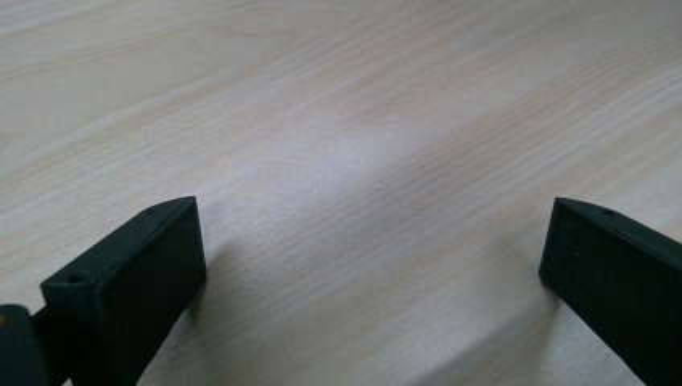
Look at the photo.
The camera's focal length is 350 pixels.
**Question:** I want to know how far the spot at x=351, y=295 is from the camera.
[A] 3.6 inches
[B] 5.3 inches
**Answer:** [B]

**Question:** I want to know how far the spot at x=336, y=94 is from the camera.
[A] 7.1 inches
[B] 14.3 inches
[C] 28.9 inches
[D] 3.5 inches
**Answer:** [A]

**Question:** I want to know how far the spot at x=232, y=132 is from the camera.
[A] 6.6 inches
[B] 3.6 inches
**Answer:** [A]

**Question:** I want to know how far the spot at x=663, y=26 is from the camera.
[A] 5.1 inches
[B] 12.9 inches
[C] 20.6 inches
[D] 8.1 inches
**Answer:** [D]

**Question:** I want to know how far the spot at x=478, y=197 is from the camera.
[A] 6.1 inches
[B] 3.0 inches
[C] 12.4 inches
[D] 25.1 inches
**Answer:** [A]

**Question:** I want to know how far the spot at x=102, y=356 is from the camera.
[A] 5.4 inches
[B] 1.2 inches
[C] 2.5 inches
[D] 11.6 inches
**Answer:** [C]

